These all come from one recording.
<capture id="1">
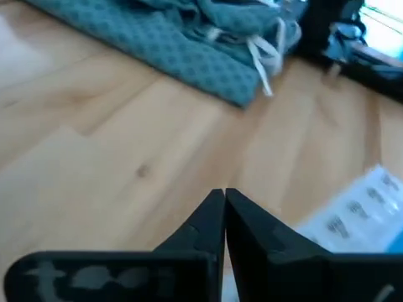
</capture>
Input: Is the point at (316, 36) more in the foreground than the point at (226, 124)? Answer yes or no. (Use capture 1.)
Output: No
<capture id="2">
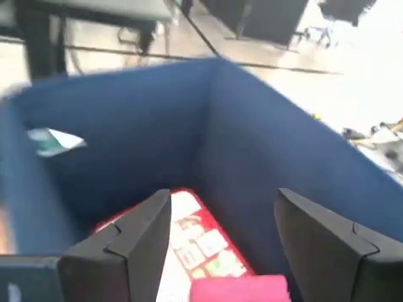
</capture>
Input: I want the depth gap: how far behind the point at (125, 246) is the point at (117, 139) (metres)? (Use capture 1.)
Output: 0.054 m
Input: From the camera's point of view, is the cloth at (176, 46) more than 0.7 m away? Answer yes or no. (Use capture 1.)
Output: No
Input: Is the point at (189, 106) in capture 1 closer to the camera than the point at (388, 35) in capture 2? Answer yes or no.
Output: Yes
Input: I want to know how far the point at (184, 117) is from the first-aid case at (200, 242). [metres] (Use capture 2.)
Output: 0.169 m
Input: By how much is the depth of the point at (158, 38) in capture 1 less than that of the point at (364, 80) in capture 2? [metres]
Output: 3.404 m
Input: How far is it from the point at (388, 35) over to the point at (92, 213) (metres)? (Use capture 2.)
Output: 4.964 m
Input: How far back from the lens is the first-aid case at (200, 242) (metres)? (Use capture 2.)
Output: 0.346 m
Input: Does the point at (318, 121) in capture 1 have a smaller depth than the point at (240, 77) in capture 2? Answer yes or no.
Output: Yes
